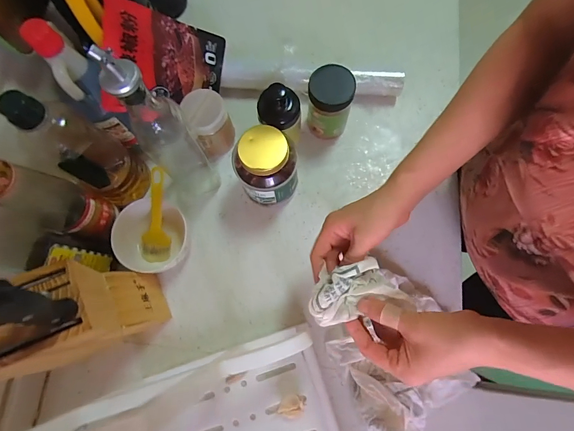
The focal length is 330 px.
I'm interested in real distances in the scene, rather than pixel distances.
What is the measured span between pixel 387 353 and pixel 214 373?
16.5 cm

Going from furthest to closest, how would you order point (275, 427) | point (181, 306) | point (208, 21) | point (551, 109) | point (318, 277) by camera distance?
point (208, 21) → point (181, 306) → point (275, 427) → point (318, 277) → point (551, 109)

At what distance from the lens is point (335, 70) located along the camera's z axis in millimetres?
450

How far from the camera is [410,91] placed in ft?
1.84

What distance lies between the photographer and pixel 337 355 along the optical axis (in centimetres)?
45.6

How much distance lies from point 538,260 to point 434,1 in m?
0.92

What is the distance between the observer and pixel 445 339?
0.902 feet

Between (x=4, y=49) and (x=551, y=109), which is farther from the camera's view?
(x=4, y=49)

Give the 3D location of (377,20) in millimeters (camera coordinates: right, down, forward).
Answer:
(257, -556, 936)

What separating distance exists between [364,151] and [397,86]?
0.12 metres

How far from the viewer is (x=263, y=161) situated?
42.7 centimetres

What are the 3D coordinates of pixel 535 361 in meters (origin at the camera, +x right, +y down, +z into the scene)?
(0.194, 0.114, 0.255)

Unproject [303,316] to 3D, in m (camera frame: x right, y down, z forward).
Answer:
(0.024, 0.146, 0.475)

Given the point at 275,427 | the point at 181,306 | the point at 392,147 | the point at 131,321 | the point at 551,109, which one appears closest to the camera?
the point at 551,109

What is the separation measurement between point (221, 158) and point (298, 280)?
228 millimetres

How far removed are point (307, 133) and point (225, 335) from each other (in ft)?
1.12

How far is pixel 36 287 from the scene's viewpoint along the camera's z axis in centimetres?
29.7

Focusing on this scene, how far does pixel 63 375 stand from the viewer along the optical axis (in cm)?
46.9

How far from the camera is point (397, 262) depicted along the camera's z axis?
1.601ft

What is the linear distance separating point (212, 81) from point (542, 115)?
43.4 cm

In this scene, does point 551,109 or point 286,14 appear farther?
point 286,14

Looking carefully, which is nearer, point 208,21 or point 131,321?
point 131,321

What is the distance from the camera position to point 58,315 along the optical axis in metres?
0.28
